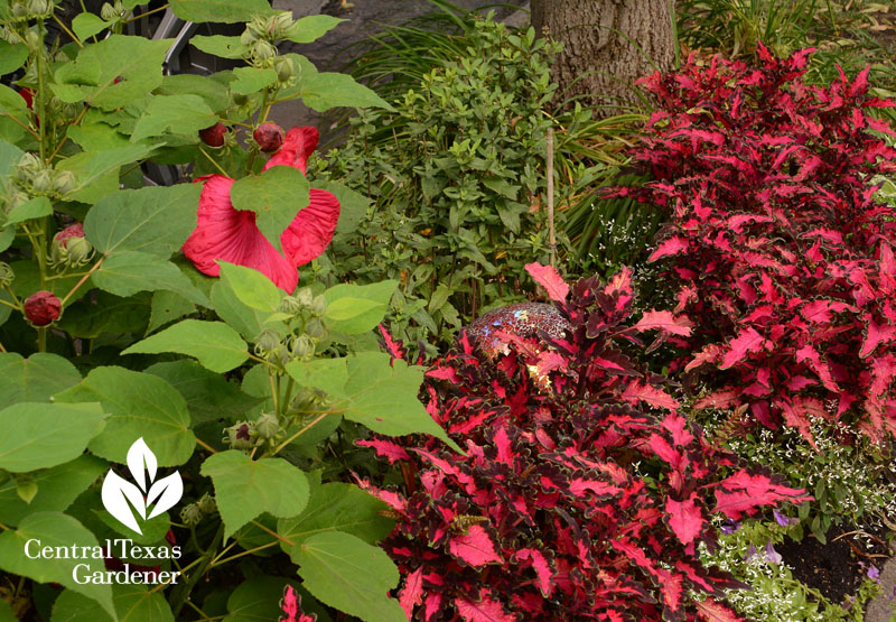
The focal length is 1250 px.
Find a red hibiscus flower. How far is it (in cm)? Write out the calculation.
Pixel: (244, 233)
Edge pixels: (193, 261), (325, 191)
Size in pixels = √((325 - 193)² + (261 - 191)²) = 149 px
True size ≈ 17.1 cm
Depth = focal length × true size / size in pixels = 1250 × 17.1 / 149 = 143.5 cm
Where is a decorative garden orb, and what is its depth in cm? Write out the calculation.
Pixel: (515, 324)
Edge pixels: (467, 334), (562, 315)
Size in pixels = √((562 - 467)² + (334 - 315)²) = 97 px
True size ≈ 18.8 cm
Depth = focal length × true size / size in pixels = 1250 × 18.8 / 97 = 242.3 cm
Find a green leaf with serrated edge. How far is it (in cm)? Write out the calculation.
Pixel: (371, 392)
Edge pixels: (292, 361), (460, 451)
Size in pixels = √((460 - 292)² + (451 - 361)²) = 191 px
True size ≈ 19.3 cm
Depth = focal length × true size / size in pixels = 1250 × 19.3 / 191 = 126.3 cm
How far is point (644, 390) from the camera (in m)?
1.819
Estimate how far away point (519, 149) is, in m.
2.616
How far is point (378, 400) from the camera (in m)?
1.273
